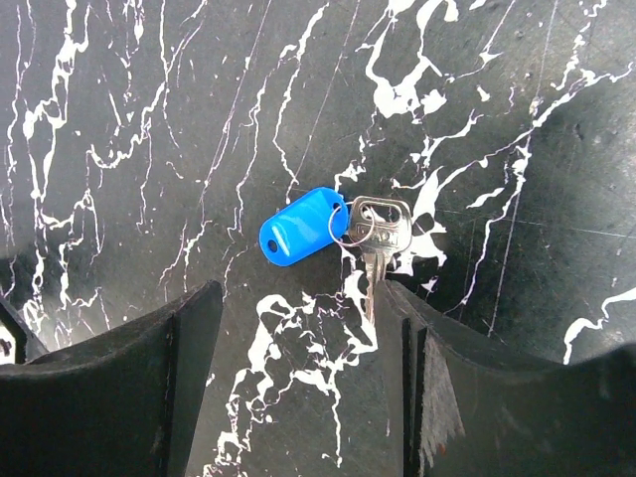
**Question:** gripper needs to line up with the silver key. which way should it move sideways, left or right?
A: left B: right
**Answer:** B

**Question:** Is the bright blue tag within the 1 cm mark from the gripper's fingertips when measured in a straight line?
A: Yes B: No
**Answer:** B

